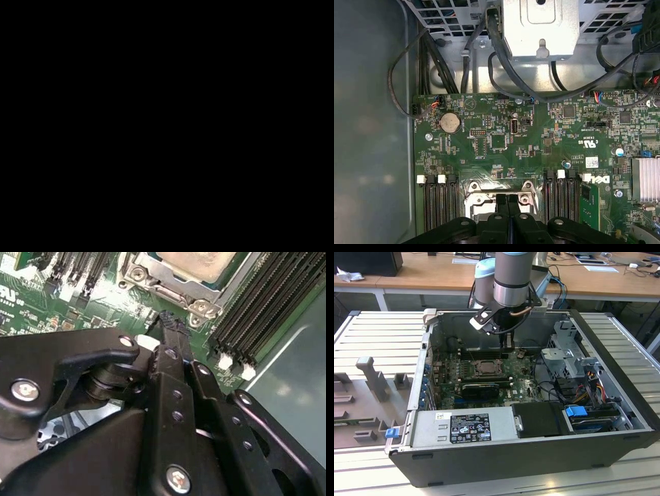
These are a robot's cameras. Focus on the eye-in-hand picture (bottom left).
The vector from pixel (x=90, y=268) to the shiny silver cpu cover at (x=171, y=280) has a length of 5.0 centimeters.
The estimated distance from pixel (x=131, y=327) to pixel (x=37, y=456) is 15.3 centimeters.
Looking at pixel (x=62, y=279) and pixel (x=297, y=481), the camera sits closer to pixel (x=297, y=481).
